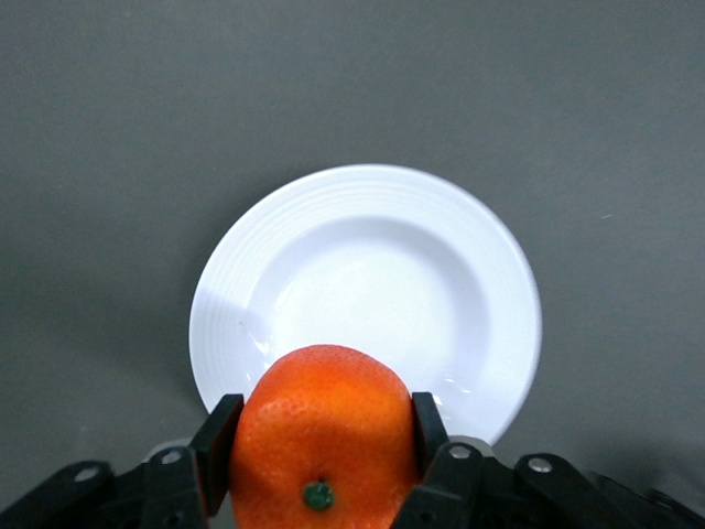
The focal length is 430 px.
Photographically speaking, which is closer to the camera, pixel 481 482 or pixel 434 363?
pixel 481 482

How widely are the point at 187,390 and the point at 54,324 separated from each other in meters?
0.10

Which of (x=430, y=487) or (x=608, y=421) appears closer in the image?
(x=430, y=487)

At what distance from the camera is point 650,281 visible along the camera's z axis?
0.31 meters

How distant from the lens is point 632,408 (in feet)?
1.08

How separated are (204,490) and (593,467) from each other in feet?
1.10

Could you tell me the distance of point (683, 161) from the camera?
29.7 centimetres

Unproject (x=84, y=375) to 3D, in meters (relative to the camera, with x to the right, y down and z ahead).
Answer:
(-0.189, 0.074, 0.294)

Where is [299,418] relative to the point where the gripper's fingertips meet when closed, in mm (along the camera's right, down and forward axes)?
(-6, -19, -41)

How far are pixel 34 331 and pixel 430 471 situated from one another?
29.7cm

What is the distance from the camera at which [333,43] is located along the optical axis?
0.27 metres

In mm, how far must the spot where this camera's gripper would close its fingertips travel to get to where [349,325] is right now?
129

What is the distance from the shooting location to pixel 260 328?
27.7cm

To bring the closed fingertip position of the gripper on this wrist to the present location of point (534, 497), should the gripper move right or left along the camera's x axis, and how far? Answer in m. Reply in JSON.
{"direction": "right", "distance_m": 0.052}

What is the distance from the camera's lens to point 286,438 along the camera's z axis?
0.12m

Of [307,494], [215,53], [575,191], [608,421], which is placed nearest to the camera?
[307,494]

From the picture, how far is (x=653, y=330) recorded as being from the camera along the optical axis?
1.048ft

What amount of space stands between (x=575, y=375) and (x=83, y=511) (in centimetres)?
32.2

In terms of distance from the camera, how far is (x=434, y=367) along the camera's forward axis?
0.980ft

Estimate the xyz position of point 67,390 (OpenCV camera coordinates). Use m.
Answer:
(-0.201, 0.085, 0.295)

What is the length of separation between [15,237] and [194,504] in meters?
0.27

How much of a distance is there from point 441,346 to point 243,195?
6.62 inches

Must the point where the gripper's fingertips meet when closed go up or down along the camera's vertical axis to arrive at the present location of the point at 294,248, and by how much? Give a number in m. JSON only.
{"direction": "up", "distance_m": 0.075}

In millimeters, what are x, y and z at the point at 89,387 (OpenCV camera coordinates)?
(-186, 83, 296)

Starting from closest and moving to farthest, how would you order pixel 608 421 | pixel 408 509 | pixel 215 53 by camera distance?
pixel 408 509
pixel 215 53
pixel 608 421

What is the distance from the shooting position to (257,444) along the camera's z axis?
124 mm
